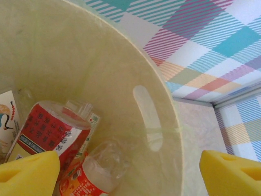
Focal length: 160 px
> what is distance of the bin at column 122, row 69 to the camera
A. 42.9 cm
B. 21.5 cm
B
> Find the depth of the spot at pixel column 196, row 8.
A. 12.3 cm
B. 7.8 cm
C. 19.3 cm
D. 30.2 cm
D
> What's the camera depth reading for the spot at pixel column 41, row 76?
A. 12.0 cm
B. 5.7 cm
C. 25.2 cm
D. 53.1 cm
C
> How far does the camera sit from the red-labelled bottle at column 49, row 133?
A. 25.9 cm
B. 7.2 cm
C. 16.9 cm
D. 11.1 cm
C
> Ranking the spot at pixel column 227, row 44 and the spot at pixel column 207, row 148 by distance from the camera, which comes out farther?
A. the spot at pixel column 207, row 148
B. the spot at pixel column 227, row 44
A
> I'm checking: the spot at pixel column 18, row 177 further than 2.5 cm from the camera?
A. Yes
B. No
A
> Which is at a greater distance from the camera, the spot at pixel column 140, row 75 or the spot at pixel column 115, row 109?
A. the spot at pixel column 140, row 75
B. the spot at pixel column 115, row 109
B
